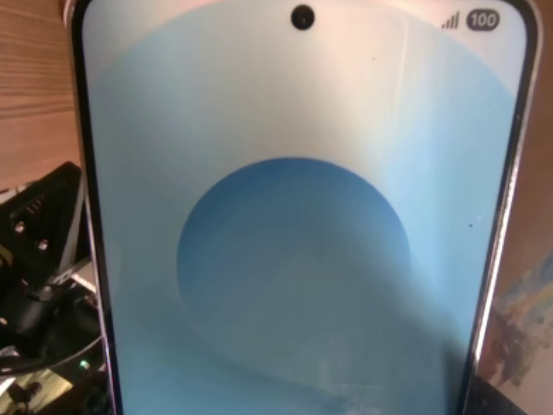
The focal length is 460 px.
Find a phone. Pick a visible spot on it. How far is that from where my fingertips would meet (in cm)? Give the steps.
Where the fingertips would meet: pixel (283, 396), depth ~ 9.5 cm
Phone: pixel (304, 106), depth ~ 7.1 cm
Ahead = object depth - fingertip depth = 7.1 - 9.5 = -2.4 cm
Right of the fingertips ~ 0.4 cm
Down from the fingertips ~ -5.4 cm
Distance = sqrt(ahead**2 + right**2 + down**2) = sqrt((-2.4)**2 + 0.4**2 + (-5.4)**2) = 5.9 cm
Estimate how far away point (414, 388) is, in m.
0.086
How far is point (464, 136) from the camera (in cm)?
7.1
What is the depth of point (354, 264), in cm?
7.9
